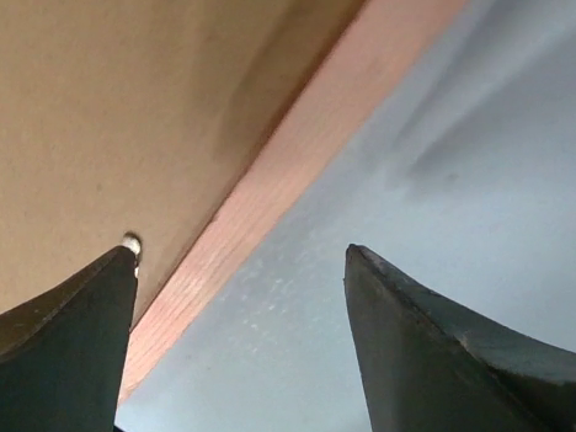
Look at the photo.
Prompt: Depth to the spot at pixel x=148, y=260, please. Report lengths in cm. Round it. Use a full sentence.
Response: Along the camera's viewing axis, the spot at pixel x=148, y=260 is 20 cm out.

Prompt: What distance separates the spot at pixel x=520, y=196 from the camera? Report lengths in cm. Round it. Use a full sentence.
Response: The camera is separated from the spot at pixel x=520, y=196 by 15 cm.

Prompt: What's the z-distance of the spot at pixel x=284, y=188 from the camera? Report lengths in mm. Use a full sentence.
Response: The range from the camera to the spot at pixel x=284, y=188 is 154 mm.

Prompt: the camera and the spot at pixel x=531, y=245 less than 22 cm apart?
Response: Yes.

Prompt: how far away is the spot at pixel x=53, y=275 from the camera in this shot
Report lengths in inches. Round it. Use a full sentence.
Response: The spot at pixel x=53, y=275 is at a depth of 9 in.

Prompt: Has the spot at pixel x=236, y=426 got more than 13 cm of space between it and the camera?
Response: Yes.

